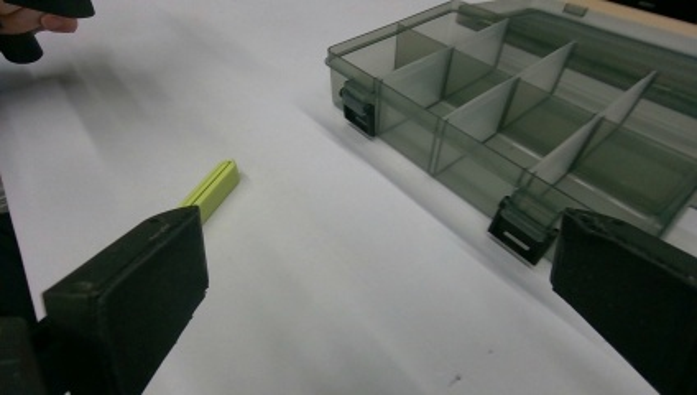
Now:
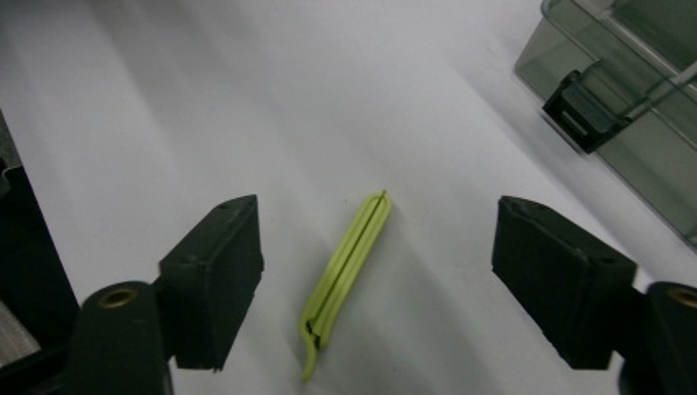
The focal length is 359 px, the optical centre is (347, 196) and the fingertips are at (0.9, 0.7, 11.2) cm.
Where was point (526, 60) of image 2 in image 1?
[335, 95]
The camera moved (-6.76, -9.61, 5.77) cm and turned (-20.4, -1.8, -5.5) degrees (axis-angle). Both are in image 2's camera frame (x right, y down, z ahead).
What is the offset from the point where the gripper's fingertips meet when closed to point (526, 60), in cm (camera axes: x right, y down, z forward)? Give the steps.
Same point in image 1: (335, 95)
Lens distortion: small
Without the rotation = (335, 95) rotated by (20.4, 1.8, 5.5) degrees = (364, -66)
Parallax in x = 364 - 526 = -162 px
Pixels from centre = 364 - 347 = 17 px
Depth = (focal length * move right - pixels from centre * move ahead) / parallax = (359 * (-6.76) - 17 * 5.77) / (-162) = (-2426.84 - 98.09) / (-162) = -2524.93 / (-162) = 15.6 cm
Right of the camera: about 7.9 cm
Down from the camera: about -6.0 cm
Offset = (right, down, depth) - fingertips = (7.9, -6.0, 15.6) - (0.9, 0.7, 11.2) = (7.0, -6.7, 4.4) cm
Between the fingers? no
